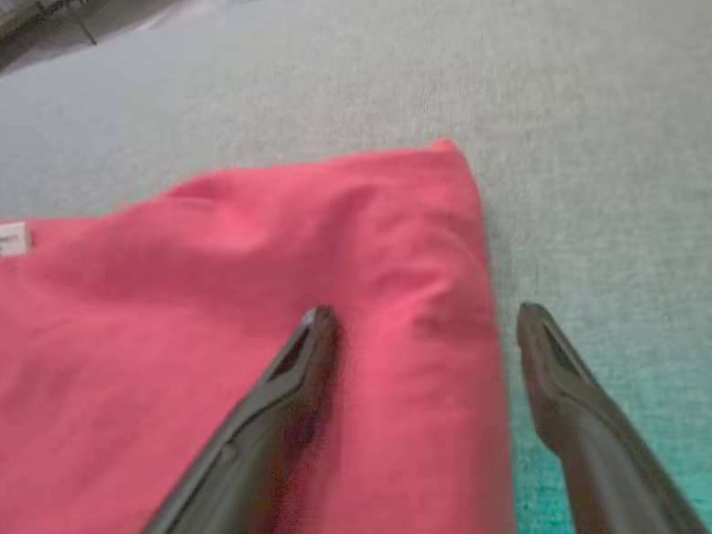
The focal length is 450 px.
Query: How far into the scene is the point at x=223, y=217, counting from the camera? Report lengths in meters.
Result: ~0.119 meters.
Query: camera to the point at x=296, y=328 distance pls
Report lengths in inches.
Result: ~3.9 inches.
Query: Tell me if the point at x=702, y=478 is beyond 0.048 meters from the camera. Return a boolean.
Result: True
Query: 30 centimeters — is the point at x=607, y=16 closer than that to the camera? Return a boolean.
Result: True
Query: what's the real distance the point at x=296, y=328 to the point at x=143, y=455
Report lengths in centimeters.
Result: ~3.8 centimeters.
